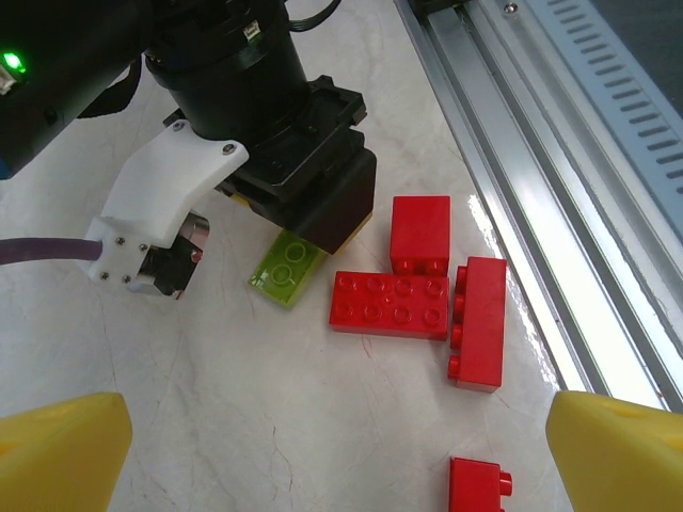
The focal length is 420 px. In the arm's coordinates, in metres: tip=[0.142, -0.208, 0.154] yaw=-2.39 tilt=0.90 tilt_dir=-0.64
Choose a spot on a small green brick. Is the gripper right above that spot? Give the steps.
Small green brick: at (283, 274)
Spot straight below the gripper: (396, 434)
Offset right in the image ≈ -0.060 m
Offset up in the image ≈ 0.089 m
Image right, in the arm's axes = (cos(yaw), sin(yaw)) = (cos(-2.39), sin(-2.39)) = (-0.731, -0.683)
Image up, in the arm's axes = (-sin(yaw), cos(yaw)) = (0.683, -0.731)
Move = offset right · image right + offset up · image up = -0.060 · (-0.731, -0.683) + 0.089 · (0.683, -0.731) = (0.105, -0.024) m
Goal = tip + move = (0.142, -0.208) + (0.105, -0.024) = (0.247, -0.232) m
Length of the move = √(0.105² + (-0.024)²) = 0.108 m
Lined up (within 0.02 m)? 0.108 ≥ 0.02, so no
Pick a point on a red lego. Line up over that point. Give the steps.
Red lego: at (387, 304)
Spot straight below the gripper: (396, 434)
Offset right in the image ≈ 0.001 m
Offset up in the image ≈ 0.065 m
Image right, in the arm's axes = (cos(yaw), sin(yaw)) = (cos(-2.39), sin(-2.39)) = (-0.731, -0.683)
Image up, in the arm's axes = (-sin(yaw), cos(yaw)) = (0.683, -0.731)
Move = offset right · image right + offset up · image up = 0.001 · (-0.731, -0.683) + 0.065 · (0.683, -0.731) = (0.044, -0.048) m
Goal = tip + move = (0.142, -0.208) + (0.044, -0.048) = (0.186, -0.256) m
Length of the move = √(0.044² + (-0.048)²) = 0.065 m
Lined up before the move (within 0.02 m)? 0.065 ≥ 0.02, so no
